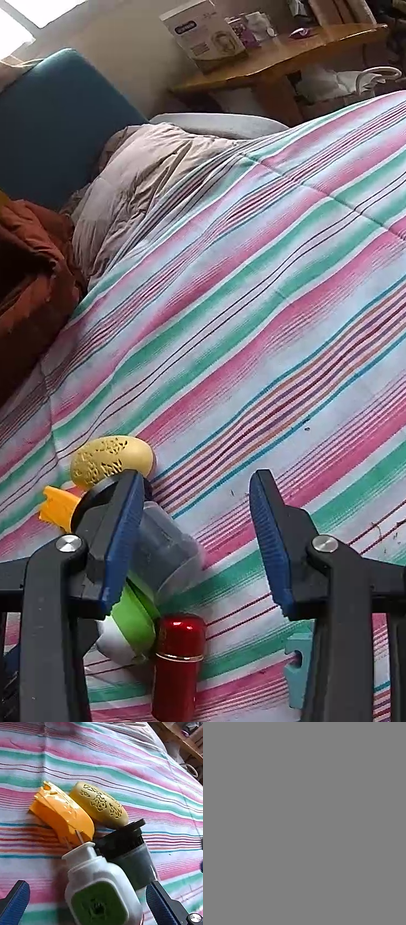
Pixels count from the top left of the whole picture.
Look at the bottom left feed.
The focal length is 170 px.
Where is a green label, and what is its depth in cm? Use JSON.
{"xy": [102, 895], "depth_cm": 11.2}
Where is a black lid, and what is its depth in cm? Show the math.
Pixel: (118, 839)
Opposite edges: (117, 829), (128, 851)
Apparent size = √((128 − 117)² + (851 − 829)²) = 25 px
Actual size ≈ 2.1 cm
Depth = focal length × actual size ÷ apparent size = 170 × 2.1 ÷ 25 = 14.3 cm
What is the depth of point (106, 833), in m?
0.194
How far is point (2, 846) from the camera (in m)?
0.132
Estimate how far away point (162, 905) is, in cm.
8.6
